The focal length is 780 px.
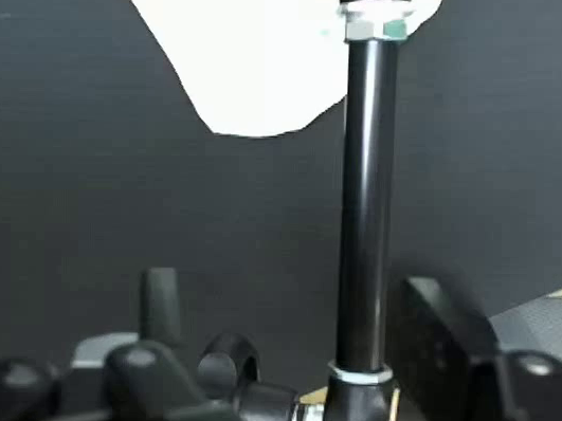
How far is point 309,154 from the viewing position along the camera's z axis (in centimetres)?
53.0

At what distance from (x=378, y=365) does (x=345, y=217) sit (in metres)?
0.065

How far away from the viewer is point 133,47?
1.636 feet

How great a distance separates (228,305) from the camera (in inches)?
22.83

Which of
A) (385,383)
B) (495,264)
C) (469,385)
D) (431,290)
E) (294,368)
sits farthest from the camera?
(294,368)

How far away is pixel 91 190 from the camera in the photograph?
0.541 m

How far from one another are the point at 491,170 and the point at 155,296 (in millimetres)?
421

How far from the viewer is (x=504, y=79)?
510 mm

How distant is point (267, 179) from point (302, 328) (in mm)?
123

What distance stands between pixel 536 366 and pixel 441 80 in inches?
15.65

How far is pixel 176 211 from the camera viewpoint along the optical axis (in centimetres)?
54.7

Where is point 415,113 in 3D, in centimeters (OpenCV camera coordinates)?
(8.3, -6.1, 51.9)

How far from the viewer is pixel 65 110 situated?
0.516 meters

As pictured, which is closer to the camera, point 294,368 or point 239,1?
point 239,1

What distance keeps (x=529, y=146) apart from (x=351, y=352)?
249mm

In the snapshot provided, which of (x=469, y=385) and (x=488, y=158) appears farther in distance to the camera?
(x=488, y=158)

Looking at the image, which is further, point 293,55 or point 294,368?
point 294,368

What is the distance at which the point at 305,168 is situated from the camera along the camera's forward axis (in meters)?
0.534

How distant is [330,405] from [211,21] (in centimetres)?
26.1

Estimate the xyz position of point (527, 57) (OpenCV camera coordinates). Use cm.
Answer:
(14.6, -9.2, 50.5)

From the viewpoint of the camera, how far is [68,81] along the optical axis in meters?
0.508

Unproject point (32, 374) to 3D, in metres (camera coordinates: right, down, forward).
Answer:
(-0.037, 0.025, 0.112)

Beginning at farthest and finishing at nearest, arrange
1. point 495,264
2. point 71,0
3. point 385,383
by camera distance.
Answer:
point 495,264 → point 71,0 → point 385,383
